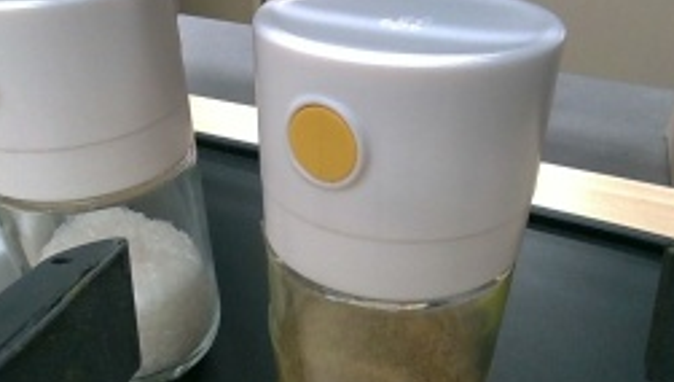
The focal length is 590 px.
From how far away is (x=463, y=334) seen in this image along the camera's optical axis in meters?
0.126

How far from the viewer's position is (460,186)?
0.339 feet

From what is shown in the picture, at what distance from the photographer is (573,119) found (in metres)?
2.061

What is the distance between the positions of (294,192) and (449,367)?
55 mm

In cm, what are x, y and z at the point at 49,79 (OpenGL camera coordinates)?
(-6.4, 2.5, -13.0)

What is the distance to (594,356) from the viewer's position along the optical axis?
213mm

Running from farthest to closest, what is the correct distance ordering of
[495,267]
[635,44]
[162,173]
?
[635,44], [162,173], [495,267]

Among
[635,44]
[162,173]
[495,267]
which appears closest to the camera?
[495,267]

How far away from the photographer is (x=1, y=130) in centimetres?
13.5

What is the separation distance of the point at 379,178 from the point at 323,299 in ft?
0.111

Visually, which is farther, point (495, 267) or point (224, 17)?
point (224, 17)

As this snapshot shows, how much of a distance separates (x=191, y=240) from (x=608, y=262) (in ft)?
0.613

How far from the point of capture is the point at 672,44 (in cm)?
134.2

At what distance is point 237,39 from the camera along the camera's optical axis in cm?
264.3

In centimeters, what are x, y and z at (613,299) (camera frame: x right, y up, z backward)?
(11.5, -4.5, -24.0)

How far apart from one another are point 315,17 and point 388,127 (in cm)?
2.9

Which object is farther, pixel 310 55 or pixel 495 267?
pixel 495 267

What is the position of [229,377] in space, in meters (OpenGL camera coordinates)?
(-0.038, -0.066, -0.203)

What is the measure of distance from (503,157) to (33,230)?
0.122 metres

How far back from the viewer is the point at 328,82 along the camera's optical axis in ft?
0.318

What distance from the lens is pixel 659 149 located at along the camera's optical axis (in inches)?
74.45

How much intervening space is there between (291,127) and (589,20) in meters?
1.469

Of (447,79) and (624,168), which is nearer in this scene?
(447,79)
